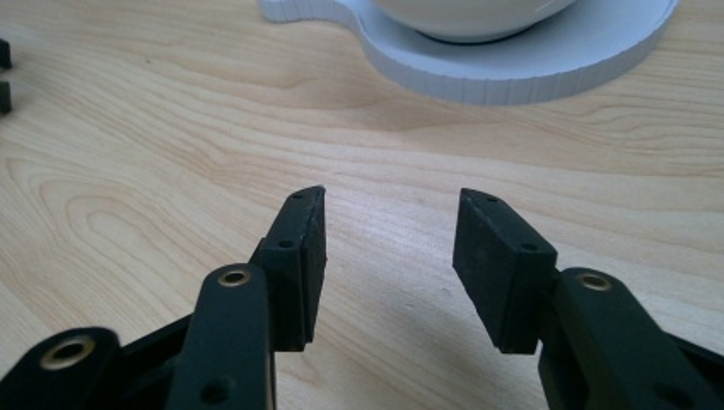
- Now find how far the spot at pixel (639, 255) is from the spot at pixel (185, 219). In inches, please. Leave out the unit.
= 7.4
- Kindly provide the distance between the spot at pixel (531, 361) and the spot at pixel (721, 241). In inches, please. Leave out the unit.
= 3.1
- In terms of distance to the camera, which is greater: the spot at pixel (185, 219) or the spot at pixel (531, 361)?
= spot at pixel (185, 219)
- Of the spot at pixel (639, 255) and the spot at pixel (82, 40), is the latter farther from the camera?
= Yes
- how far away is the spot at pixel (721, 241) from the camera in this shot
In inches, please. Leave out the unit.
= 5.0
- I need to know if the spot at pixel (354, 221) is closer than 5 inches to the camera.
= No
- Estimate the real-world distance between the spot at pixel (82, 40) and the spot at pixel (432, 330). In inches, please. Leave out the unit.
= 14.5
